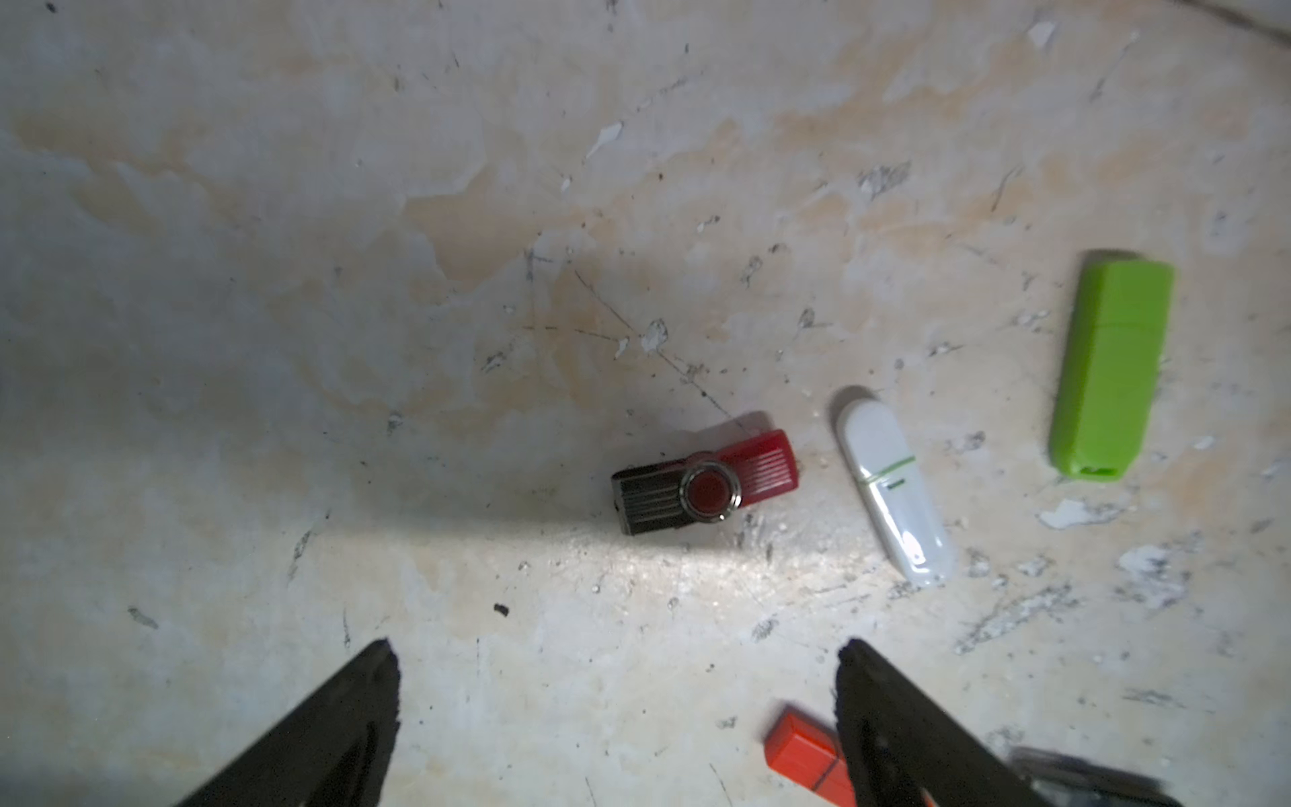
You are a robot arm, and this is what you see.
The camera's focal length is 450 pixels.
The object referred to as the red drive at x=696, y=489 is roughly 0.05 meters long.
